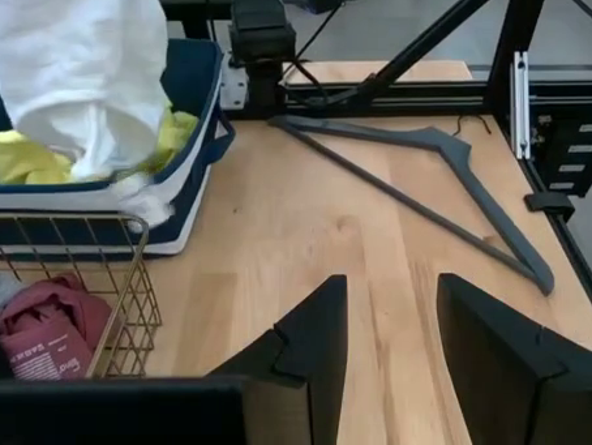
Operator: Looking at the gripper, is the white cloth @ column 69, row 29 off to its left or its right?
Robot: Left.
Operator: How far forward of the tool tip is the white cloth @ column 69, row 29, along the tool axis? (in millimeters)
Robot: Approx. 258mm.
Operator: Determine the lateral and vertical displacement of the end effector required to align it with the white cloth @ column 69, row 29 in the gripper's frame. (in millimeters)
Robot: 230mm left and 80mm up.
